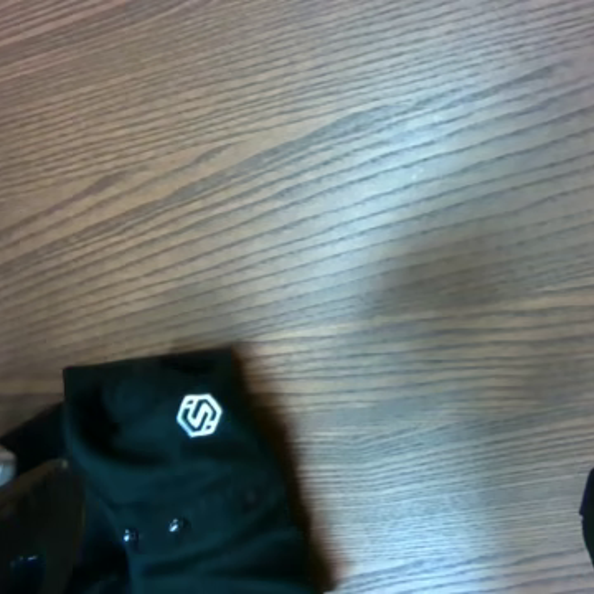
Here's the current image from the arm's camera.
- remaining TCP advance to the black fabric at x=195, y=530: 15.2 centimeters
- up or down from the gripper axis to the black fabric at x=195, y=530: Down
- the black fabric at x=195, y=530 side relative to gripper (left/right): Left
